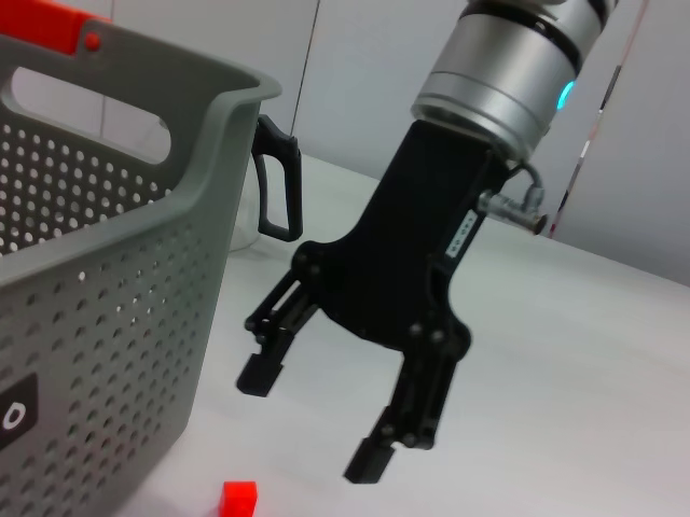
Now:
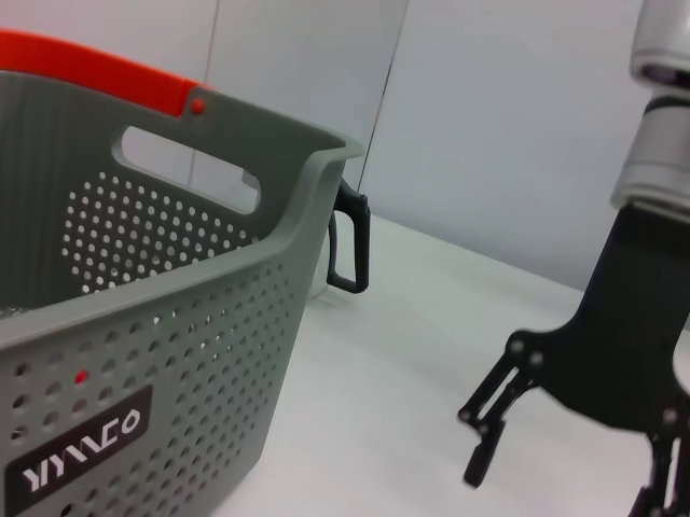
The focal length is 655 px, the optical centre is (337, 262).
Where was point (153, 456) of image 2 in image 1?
[49, 447]
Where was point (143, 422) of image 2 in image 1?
[31, 414]
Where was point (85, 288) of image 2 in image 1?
out of view
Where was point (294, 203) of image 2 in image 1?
[200, 153]
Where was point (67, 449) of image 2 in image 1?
out of view
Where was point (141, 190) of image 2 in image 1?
[37, 139]
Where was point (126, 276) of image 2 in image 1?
[28, 236]
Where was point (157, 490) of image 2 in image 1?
[60, 482]
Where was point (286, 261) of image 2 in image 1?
[196, 219]
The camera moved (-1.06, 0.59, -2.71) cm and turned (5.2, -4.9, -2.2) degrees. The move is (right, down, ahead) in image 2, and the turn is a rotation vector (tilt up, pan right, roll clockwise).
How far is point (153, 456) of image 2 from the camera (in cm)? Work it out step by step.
In image 1: (49, 447)
Lens distortion: small
With the camera's turn undone = (49, 447) rotated by (-5.2, 4.9, 2.2) degrees = (98, 495)
Shift in x = 98 - 153 = -55 px
Pixels from centre = 98 - 337 = -239 px
Depth = (focal length × move right - pixels from centre × move ahead) / shift = (655 × (-1.06) - (-239) × (-2.71)) / (-55) = (-694.3 - 647.69) / (-55) = -1341.99 / (-55) = 24.4 cm
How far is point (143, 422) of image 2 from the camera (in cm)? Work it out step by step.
In image 1: (31, 414)
Lens distortion: small
With the camera's turn undone = (31, 414) rotated by (-5.2, 4.9, 2.2) degrees = (84, 461)
Shift in x = 84 - 143 = -59 px
Pixels from centre = 84 - 337 = -253 px
Depth = (focal length × move right - pixels from centre × move ahead) / shift = (655 × (-1.06) - (-253) × (-2.71)) / (-59) = (-694.3 - 685.63) / (-59) = -1379.93 / (-59) = 23.4 cm
